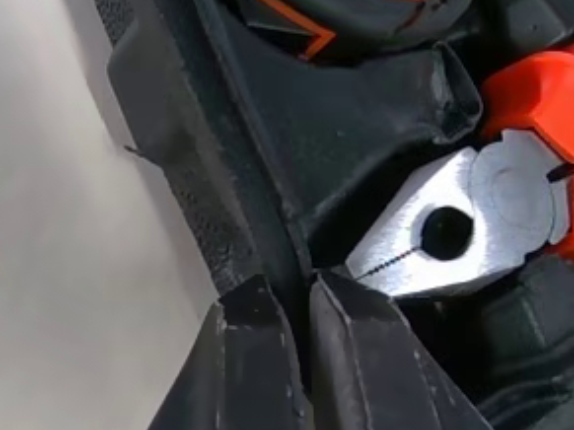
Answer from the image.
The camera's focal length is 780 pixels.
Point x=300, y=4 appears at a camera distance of 105 mm.
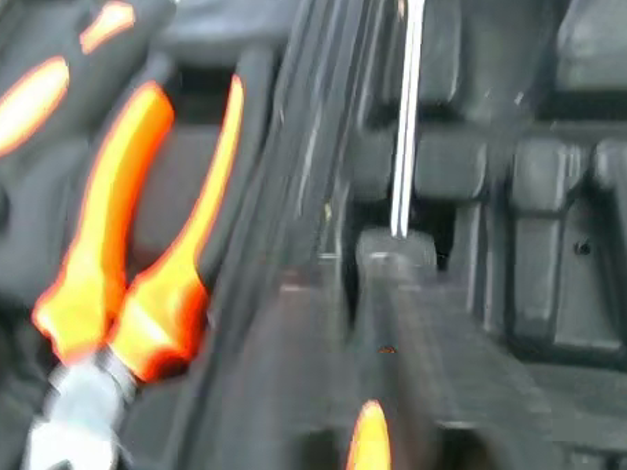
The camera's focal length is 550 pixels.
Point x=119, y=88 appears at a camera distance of 179 mm.
